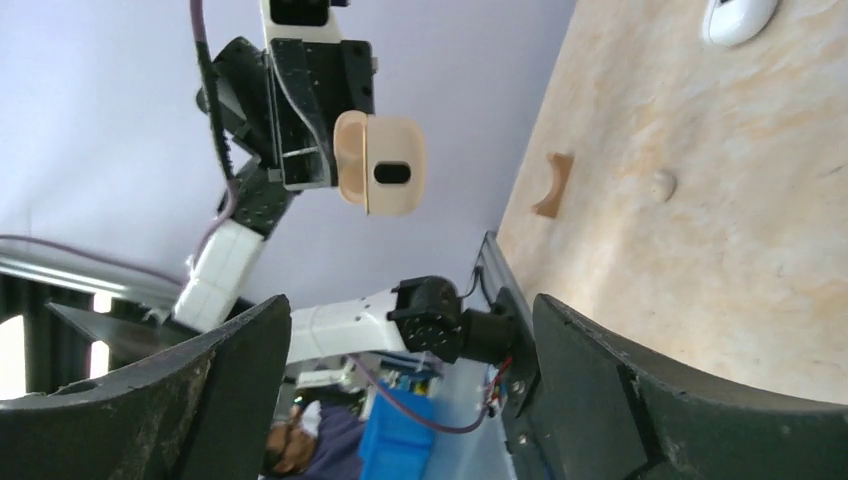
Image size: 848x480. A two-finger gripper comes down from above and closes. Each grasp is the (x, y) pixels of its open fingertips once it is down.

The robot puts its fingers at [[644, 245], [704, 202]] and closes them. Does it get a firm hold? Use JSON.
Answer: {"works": false, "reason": "misses"}

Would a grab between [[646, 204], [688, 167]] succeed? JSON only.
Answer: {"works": true}

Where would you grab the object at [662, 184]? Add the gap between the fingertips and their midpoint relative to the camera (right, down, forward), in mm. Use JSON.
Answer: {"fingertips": [[646, 202], [687, 169]], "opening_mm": 44, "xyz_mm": [179, -42, 319]}

